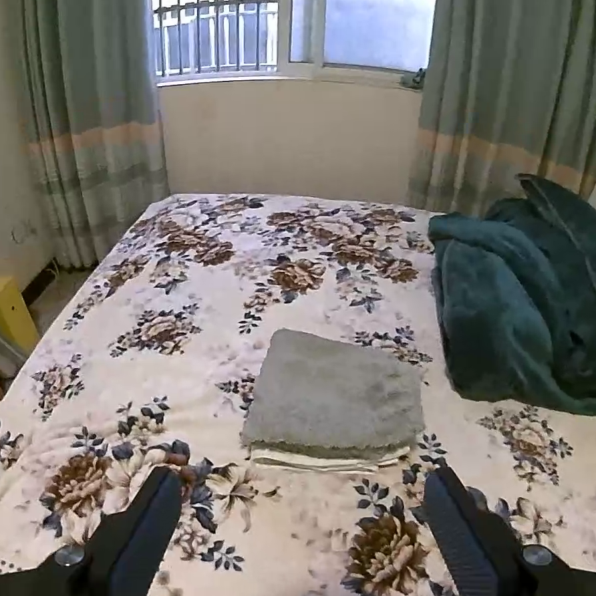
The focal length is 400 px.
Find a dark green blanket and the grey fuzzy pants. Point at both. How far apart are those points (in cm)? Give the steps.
Dark green blanket: at (558, 317), depth ≈ 76.9 cm
Grey fuzzy pants: at (336, 399), depth ≈ 68.1 cm
Difference across the image ≈ 54.9 cm
Depth difference = 76.9 − 68.1 = 8.8 cm
Distance = √(difference across the image² + depth difference²) = √(54.9² + 8.8²) = 55.6 cm
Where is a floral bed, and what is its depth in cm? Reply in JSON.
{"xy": [231, 551], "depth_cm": 55.4}
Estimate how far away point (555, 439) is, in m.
0.728
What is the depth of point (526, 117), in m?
1.160
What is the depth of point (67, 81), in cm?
124.5
